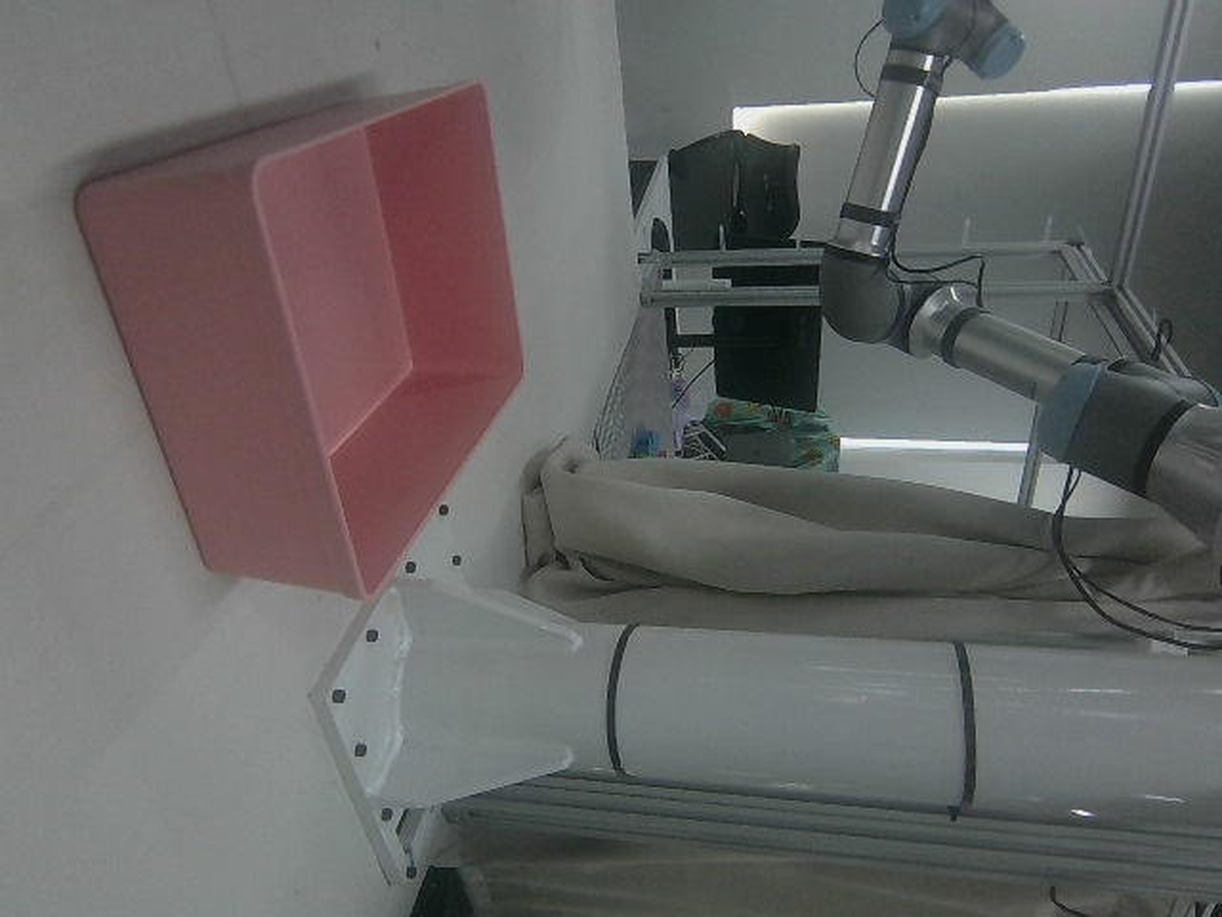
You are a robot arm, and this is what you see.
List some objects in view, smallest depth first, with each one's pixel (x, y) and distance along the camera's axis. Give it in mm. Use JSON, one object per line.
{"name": "pink plastic box", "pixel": [316, 316], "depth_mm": 614}
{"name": "beige cloth", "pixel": [678, 543], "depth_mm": 1035}

